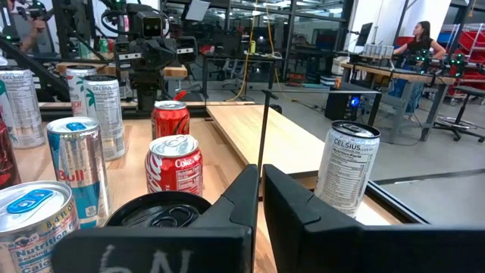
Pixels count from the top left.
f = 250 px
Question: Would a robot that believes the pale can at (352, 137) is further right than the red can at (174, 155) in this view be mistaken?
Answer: no

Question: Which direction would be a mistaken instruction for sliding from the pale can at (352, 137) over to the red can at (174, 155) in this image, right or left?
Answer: right

